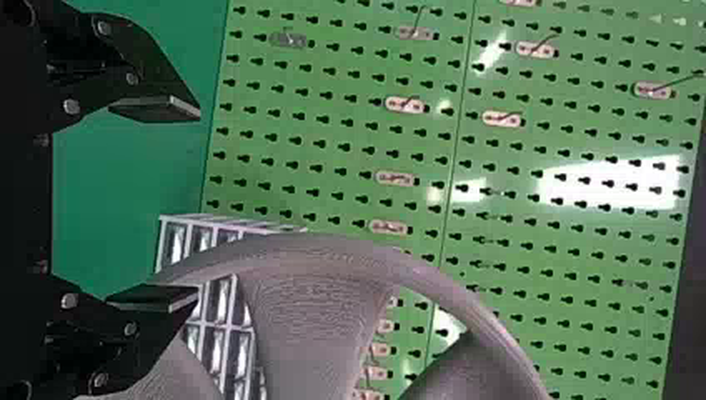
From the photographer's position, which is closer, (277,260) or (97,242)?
(277,260)

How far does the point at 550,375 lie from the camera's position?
63.8cm

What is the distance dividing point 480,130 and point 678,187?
14.52 inches

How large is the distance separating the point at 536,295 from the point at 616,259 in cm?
16.6

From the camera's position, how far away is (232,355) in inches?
21.76

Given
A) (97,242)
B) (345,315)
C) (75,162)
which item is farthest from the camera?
(97,242)

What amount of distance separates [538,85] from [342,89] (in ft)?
1.143

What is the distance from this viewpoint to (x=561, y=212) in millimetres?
636

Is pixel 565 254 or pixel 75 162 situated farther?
pixel 565 254

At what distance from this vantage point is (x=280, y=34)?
2.088 feet

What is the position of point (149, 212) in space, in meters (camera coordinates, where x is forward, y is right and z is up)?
(0.525, -0.298, -0.015)

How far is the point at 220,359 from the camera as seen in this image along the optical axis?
552mm

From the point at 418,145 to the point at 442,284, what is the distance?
49.3 cm

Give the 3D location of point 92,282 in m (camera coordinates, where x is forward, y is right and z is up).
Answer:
(0.436, -0.318, -0.098)

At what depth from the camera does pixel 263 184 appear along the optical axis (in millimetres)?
659

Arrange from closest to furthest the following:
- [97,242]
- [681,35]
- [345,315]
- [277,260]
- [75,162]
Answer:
[277,260] < [345,315] < [75,162] < [97,242] < [681,35]

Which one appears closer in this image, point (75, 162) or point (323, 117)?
point (75, 162)

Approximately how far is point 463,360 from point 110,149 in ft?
1.547

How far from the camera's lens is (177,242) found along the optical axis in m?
0.550

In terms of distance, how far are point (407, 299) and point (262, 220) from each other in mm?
291

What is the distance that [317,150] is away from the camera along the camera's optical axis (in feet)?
2.081

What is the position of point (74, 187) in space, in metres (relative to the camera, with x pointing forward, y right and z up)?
(0.409, -0.319, 0.017)

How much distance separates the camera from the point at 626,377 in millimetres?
638
